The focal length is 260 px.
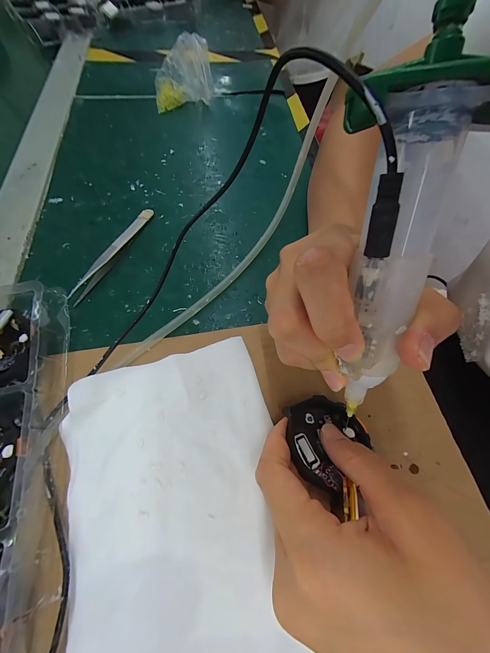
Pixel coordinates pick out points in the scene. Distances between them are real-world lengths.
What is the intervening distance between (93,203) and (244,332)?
205 millimetres

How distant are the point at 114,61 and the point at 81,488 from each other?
56.2 cm

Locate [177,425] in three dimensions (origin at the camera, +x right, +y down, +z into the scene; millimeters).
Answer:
(-42, 62, 163)

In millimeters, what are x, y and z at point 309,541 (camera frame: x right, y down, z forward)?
(24, 78, 95)

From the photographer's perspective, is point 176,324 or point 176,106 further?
point 176,106

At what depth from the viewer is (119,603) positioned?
127 mm

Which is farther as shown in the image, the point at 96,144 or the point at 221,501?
the point at 96,144

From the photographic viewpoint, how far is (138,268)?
8.86 inches

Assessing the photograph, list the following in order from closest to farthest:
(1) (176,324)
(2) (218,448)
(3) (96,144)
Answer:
(2) (218,448) < (1) (176,324) < (3) (96,144)

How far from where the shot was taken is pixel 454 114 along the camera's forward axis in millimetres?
77

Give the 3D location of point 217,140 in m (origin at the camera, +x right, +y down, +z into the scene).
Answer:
(-0.033, -0.227, 0.317)

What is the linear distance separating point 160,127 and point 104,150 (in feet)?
0.253

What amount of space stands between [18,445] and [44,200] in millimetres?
234

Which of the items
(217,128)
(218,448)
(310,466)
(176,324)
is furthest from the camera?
(217,128)

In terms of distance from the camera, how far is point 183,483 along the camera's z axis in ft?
0.491

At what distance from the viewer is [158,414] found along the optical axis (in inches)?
6.46

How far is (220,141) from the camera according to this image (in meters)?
0.317

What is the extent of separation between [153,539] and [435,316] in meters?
0.175

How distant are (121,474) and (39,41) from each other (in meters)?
0.632

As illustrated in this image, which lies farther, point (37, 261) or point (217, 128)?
point (217, 128)

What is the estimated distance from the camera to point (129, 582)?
5.13 inches

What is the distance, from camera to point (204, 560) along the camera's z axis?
0.441ft

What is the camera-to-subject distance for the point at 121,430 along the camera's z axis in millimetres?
158
